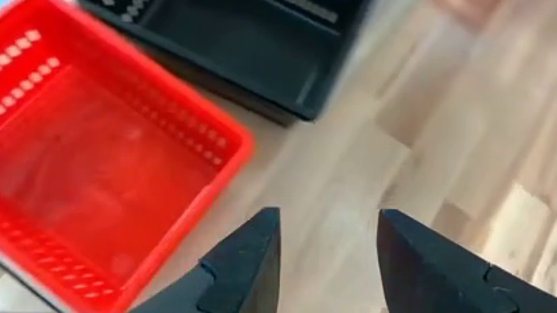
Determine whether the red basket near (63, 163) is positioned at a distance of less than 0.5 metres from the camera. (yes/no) Yes
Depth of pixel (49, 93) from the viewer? Approx. 0.290 metres
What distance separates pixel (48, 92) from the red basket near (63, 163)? Approx. 0.050 metres
